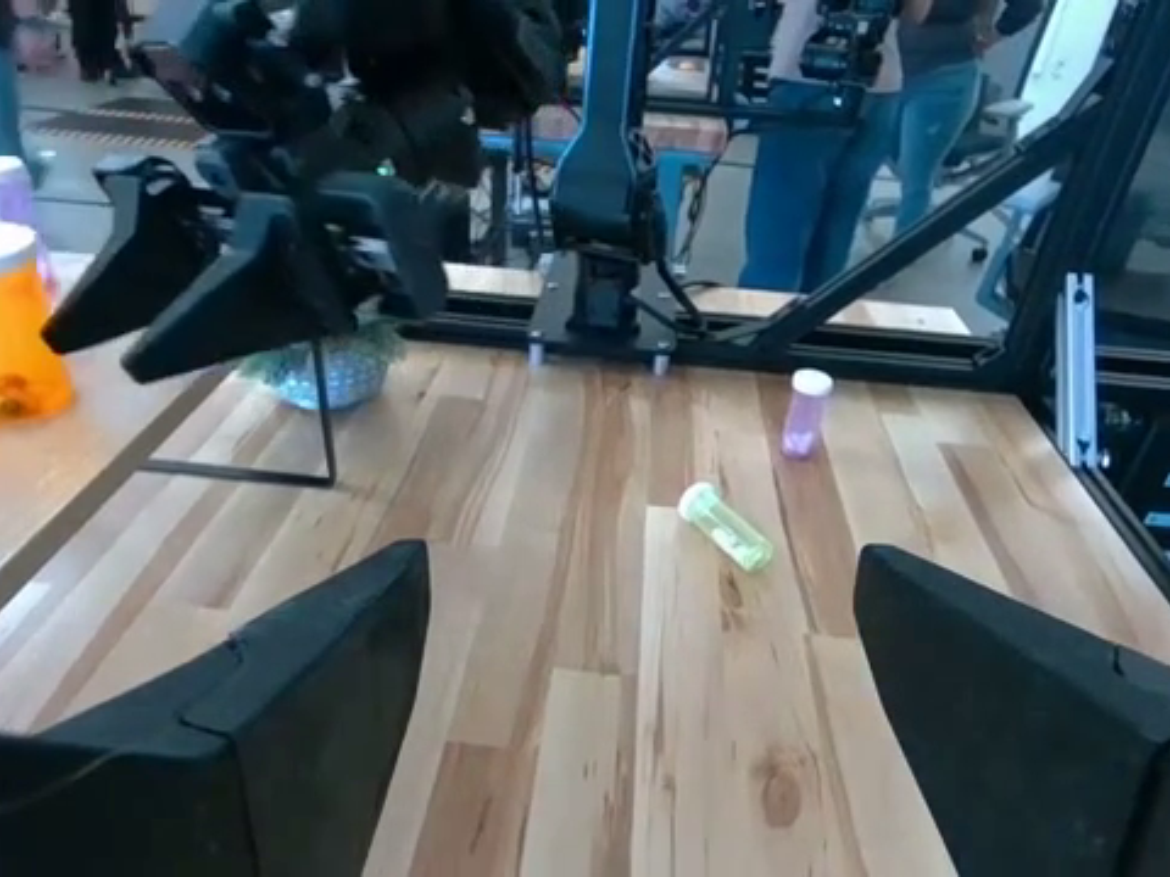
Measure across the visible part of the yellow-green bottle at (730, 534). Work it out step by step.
Real span ≈ 6.5 cm
Opposite edges: (688, 491), (762, 566)
Apparent span = sqrt((762 - 688)^2 + (566 - 491)^2) = 105 px
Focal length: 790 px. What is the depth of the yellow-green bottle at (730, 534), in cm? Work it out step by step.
Distance = focal length * real span / apparent span = 790 * 6.5 / 105 = 48.9 cm
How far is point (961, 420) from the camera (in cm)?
63.4
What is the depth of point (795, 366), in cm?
68.1
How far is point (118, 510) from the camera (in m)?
0.484
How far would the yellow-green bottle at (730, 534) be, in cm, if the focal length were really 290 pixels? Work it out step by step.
Distance = focal length * real span / apparent span = 290 * 6.5 / 105 = 18.0 cm
